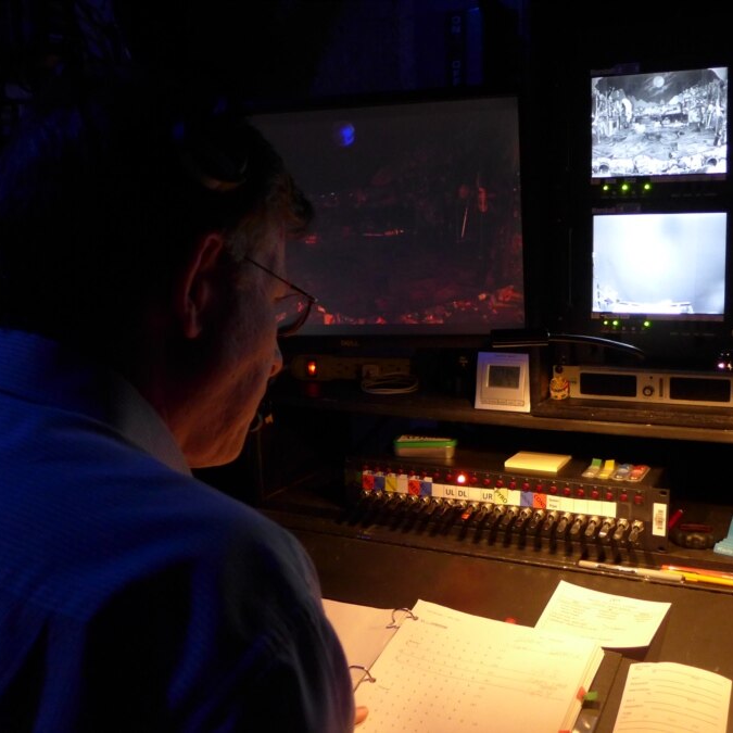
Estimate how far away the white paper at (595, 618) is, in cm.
128.6
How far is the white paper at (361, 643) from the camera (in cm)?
129.7
